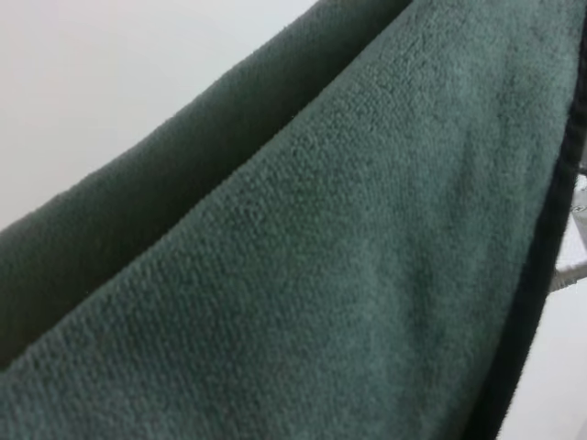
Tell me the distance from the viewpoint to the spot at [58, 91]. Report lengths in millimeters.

388 mm

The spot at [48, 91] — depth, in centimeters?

38.6 cm

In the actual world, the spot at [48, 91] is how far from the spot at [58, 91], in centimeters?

0.6 cm

